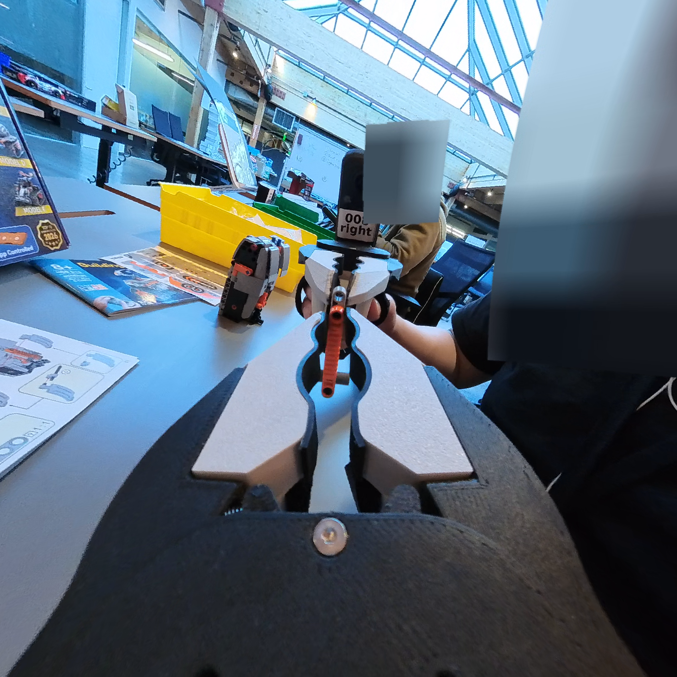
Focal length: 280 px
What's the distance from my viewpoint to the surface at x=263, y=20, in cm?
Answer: The camera is 467.0 centimeters from the surface at x=263, y=20.
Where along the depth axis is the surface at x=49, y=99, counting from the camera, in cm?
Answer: 163.0 centimeters.
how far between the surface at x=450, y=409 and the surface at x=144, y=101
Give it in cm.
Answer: ~720.8 centimeters
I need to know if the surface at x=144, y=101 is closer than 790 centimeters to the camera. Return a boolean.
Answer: True
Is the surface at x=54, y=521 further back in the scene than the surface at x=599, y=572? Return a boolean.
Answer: False
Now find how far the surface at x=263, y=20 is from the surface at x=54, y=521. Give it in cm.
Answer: approx 706.3 centimeters
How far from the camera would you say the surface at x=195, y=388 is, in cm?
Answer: 26.0 centimeters or so.
